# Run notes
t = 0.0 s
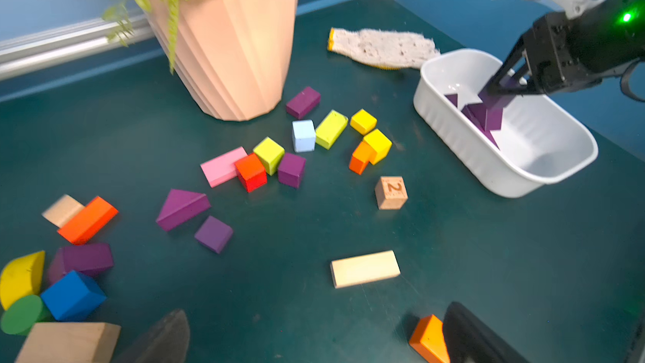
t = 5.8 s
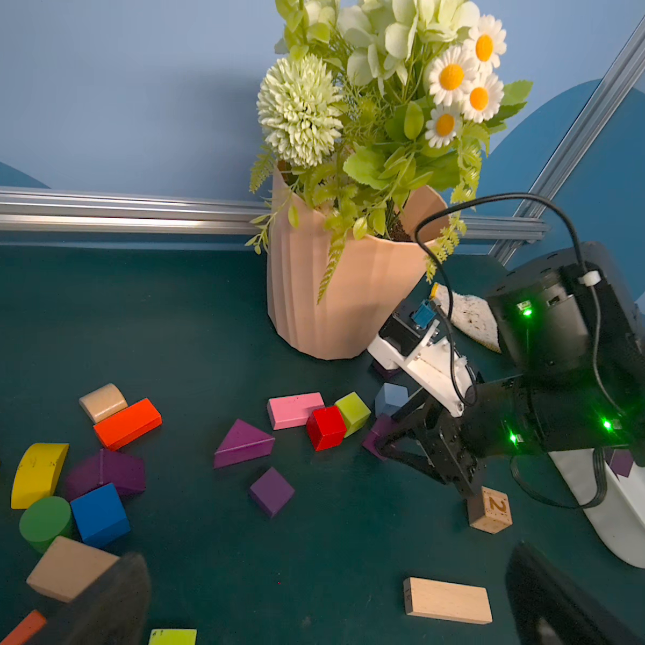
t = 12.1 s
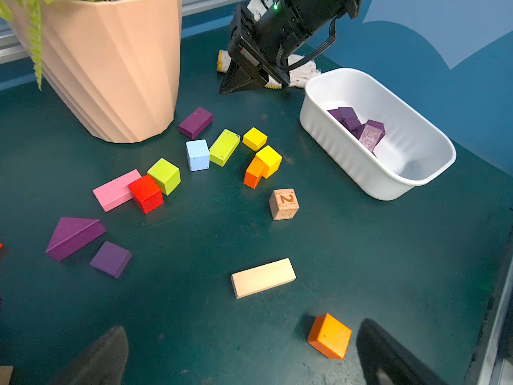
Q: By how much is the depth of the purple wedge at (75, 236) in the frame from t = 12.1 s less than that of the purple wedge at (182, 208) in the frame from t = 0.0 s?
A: 4 centimeters.
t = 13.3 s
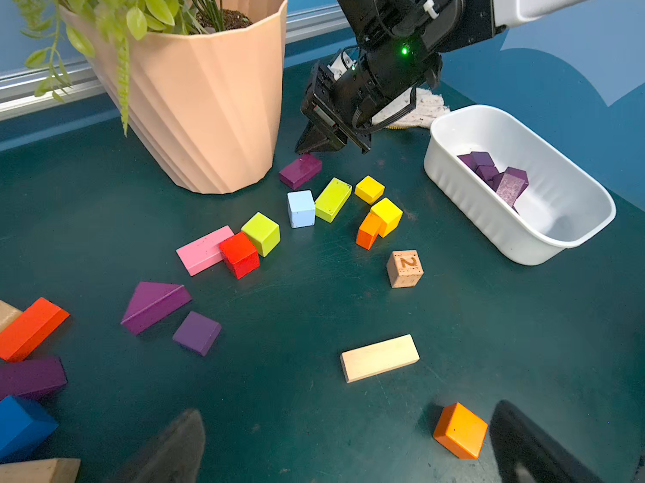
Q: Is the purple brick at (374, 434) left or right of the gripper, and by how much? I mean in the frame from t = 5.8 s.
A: Right by 5 centimeters.
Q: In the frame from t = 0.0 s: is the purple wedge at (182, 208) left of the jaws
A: Yes.
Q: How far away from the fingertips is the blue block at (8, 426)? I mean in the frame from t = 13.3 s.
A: Approximately 27 centimeters.
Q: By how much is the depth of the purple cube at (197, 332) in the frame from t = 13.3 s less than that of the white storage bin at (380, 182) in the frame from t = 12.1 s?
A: 8 centimeters.
